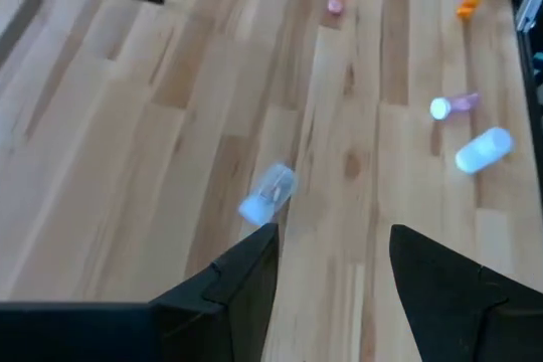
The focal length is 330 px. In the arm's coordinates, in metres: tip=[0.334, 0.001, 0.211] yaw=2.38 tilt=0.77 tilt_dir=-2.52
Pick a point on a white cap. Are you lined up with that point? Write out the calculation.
White cap: at (255, 207)
Going straight down, the gripper lands at: (280, 293)
Gap right in the picture ≈ -0.029 m
Gap up in the picture ≈ 0.076 m
Picture right, in the arm's axes = (cos(yaw), sin(yaw)) = (cos(2.38), sin(2.38)) = (-0.724, 0.690)
Picture up, in the arm's axes = (-sin(yaw), cos(yaw)) = (-0.690, -0.724)
Move = gap right × picture right + gap up × picture up = -0.029 × (-0.724, 0.690) + 0.076 × (-0.690, -0.724) = (-0.031, -0.075) m
Goal = tip + move = (0.334, 0.001) + (-0.031, -0.075) = (0.303, -0.074) m
Distance to move = √((-0.031)² + (-0.075)²) = 0.081 m
Lined up (within 0.02 m)? 0.081 ≥ 0.02, so no
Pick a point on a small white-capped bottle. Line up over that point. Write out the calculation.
Small white-capped bottle: at (491, 146)
Going straight down, the gripper lands at: (280, 293)
Gap right in the picture ≈ 0.221 m
Gap up in the picture ≈ 0.152 m
Picture right, in the arm's axes = (cos(yaw), sin(yaw)) = (cos(2.38), sin(2.38)) = (-0.724, 0.690)
Picture up, in the arm's axes = (-sin(yaw), cos(yaw)) = (-0.690, -0.724)
Move = gap right × picture right + gap up × picture up = 0.221 × (-0.724, 0.690) + 0.152 × (-0.690, -0.724) = (-0.265, 0.042) m
Goal = tip + move = (0.334, 0.001) + (-0.265, 0.042) = (0.069, 0.043) m
Distance to move = √((-0.265)² + 0.042²) = 0.268 m
Lined up to begin with (within 0.02 m)? 0.268 ≥ 0.02, so no
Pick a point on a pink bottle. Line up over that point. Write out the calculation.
Pink bottle: at (445, 106)
Going straight down, the gripper lands at: (280, 293)
Gap right in the picture ≈ 0.198 m
Gap up in the picture ≈ 0.225 m
Picture right, in the arm's axes = (cos(yaw), sin(yaw)) = (cos(2.38), sin(2.38)) = (-0.724, 0.690)
Picture up, in the arm's axes = (-sin(yaw), cos(yaw)) = (-0.690, -0.724)
Move = gap right × picture right + gap up × picture up = 0.198 × (-0.724, 0.690) + 0.225 × (-0.690, -0.724) = (-0.299, -0.026) m
Goal = tip + move = (0.334, 0.001) + (-0.299, -0.026) = (0.035, -0.025) m
Distance to move = √((-0.299)² + (-0.026)²) = 0.300 m
Lined up to begin with (within 0.02 m)? 0.300 ≥ 0.02, so no
